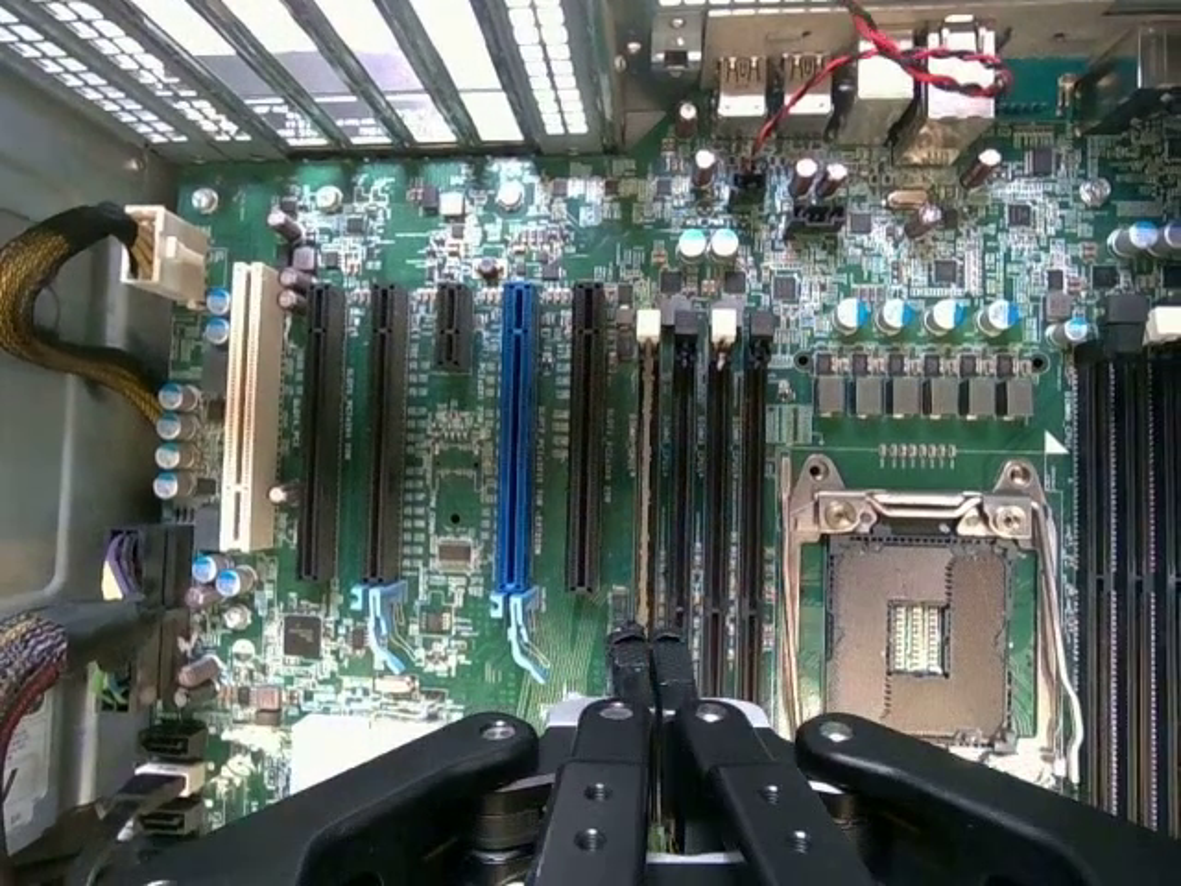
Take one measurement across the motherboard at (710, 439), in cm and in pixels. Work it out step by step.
Actual size ≈ 27.1 cm
Edges: (162, 462), (1078, 425)
Size in the image = sqrt((1078 - 162)^2 + (462 - 425)^2) = 917 px
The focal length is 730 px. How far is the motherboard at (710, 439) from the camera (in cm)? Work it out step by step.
Distance = focal length * actual size / size in the image = 730 * 27.1 / 917 = 21.6 cm
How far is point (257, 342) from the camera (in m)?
0.21
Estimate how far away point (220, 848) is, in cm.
7.5
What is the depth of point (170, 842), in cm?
21.7
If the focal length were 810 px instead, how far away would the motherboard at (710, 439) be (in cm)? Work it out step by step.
Distance = focal length * actual size / size in the image = 810 * 27.1 / 917 = 23.9 cm
